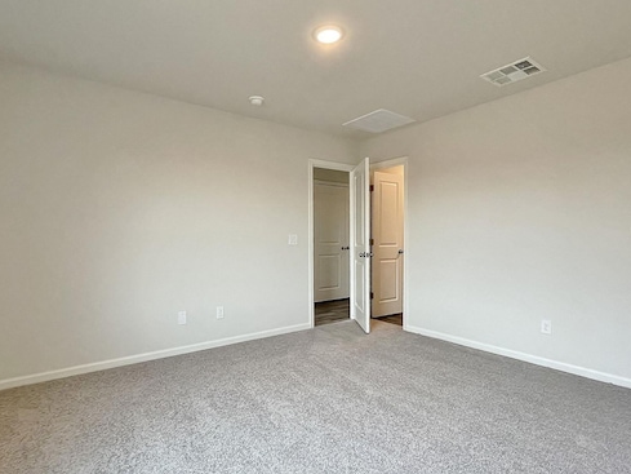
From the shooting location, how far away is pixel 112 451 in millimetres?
1664

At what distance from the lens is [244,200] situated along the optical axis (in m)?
3.64

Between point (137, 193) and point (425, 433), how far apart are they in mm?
2860

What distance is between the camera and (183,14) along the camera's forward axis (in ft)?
6.48

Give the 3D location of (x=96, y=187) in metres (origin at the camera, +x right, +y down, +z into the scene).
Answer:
(-1.86, -0.41, 2.72)

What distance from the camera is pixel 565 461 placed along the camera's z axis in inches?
69.4

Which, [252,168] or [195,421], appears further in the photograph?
[252,168]

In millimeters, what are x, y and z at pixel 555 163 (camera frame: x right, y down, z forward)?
(2009, -615, 3076)

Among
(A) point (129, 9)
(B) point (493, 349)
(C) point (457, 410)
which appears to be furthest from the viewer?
(B) point (493, 349)

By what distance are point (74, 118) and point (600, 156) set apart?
4.18 meters

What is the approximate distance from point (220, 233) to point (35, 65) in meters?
1.97

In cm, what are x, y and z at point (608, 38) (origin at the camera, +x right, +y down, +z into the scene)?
(189, -129, 243)

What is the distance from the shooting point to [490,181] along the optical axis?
3489 mm

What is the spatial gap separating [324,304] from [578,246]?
374cm

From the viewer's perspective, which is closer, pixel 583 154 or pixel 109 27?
pixel 109 27

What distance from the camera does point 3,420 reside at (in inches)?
74.8

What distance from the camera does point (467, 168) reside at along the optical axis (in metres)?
3.66

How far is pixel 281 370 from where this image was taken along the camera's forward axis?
9.31ft

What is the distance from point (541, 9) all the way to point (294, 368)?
9.67 ft

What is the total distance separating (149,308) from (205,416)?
1343mm

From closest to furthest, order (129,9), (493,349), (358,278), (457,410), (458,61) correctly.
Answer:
(129,9), (457,410), (458,61), (493,349), (358,278)

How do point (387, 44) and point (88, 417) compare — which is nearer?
point (88, 417)

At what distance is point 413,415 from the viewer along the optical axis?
2161mm
